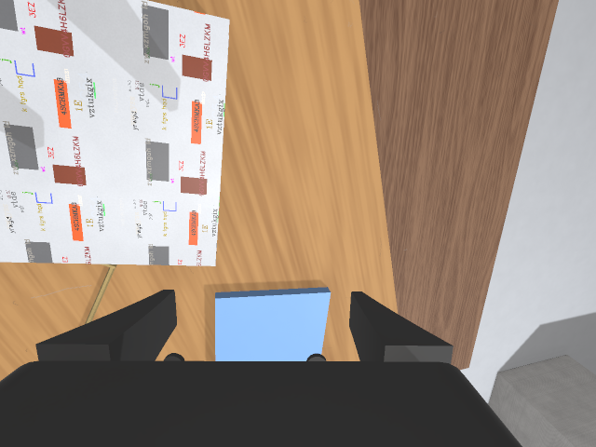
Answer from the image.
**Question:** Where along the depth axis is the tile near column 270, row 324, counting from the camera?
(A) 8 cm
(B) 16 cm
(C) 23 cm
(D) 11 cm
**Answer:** (C)

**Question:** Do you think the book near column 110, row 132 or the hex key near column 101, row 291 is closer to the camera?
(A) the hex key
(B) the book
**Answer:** (B)

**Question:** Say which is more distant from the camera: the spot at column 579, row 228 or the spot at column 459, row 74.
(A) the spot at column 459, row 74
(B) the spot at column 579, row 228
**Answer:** (B)

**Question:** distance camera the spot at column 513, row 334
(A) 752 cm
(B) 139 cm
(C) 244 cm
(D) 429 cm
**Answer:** (B)

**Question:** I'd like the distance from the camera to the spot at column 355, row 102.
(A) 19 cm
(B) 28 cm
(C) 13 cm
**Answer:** (A)

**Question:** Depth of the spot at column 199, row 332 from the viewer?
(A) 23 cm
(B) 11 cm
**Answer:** (A)

